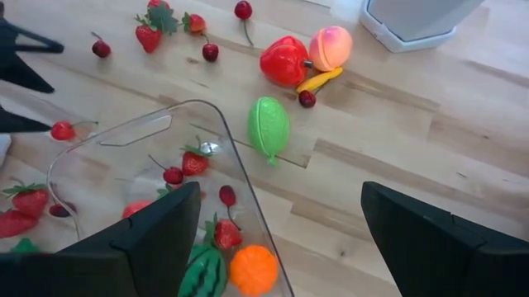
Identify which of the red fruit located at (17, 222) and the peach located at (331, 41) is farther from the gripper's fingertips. red fruit
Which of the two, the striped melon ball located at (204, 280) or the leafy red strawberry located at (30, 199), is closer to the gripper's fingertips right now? striped melon ball
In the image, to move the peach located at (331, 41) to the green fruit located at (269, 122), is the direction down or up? down
